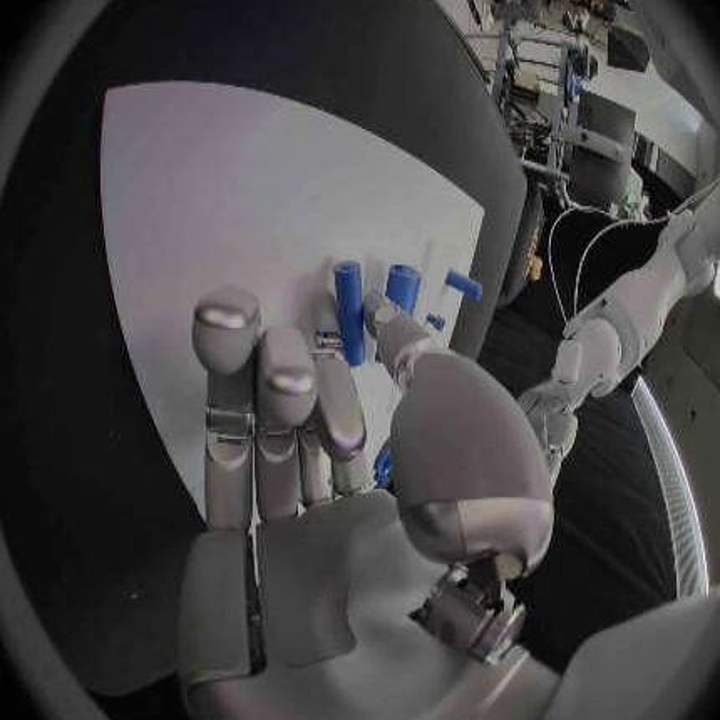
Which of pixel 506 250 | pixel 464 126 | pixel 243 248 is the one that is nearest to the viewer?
pixel 243 248

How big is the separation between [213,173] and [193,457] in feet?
0.405

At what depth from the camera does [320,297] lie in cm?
13.7

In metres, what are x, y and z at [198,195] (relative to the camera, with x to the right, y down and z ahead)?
(-0.066, -0.054, 0.069)

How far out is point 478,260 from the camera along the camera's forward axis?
340 millimetres

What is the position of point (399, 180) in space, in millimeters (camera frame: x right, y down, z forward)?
(28, -104, 142)

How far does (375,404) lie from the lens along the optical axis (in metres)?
0.249

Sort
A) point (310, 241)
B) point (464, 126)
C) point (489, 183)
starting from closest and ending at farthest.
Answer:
point (310, 241) → point (464, 126) → point (489, 183)

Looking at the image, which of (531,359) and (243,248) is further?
(531,359)

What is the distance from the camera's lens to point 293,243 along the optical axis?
0.110 metres

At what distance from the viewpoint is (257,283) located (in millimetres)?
105

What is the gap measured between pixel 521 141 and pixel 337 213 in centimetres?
139.6

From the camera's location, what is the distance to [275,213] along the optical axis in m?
0.096

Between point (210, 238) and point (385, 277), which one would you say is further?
point (385, 277)

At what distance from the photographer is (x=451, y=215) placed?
0.211m

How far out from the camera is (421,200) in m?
0.167

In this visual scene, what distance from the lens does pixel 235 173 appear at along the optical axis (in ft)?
0.248

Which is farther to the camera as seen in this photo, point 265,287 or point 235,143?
point 265,287

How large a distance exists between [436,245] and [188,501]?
277 millimetres

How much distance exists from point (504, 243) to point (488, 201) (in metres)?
0.227

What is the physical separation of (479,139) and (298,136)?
0.813 feet

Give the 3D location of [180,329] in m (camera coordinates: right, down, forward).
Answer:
(-0.083, -0.011, 0.084)

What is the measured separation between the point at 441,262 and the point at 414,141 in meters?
0.113
